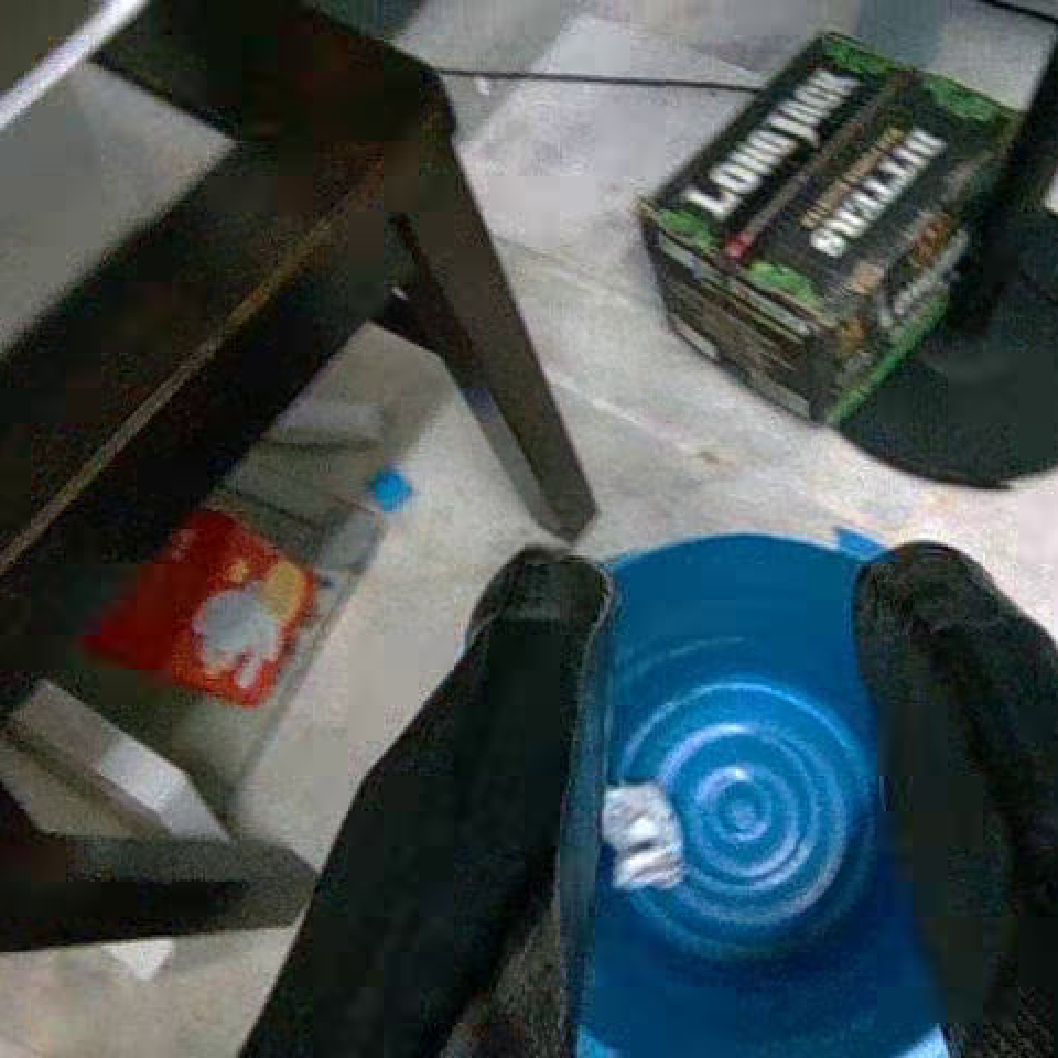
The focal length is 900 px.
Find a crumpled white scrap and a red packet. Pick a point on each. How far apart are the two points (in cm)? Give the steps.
Crumpled white scrap: pixel (640, 832), depth ≈ 61.7 cm
Red packet: pixel (201, 622), depth ≈ 58.9 cm
Difference in the image plane ≈ 32.2 cm
Depth difference = 61.7 − 58.9 = 2.8 cm
Straight-line distance = √(difference in the image plane² + depth difference²) = √(32.2² + 2.8²) = 32.3 cm
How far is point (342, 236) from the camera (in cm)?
33.1
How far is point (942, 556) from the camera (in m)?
0.096
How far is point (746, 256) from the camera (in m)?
0.626
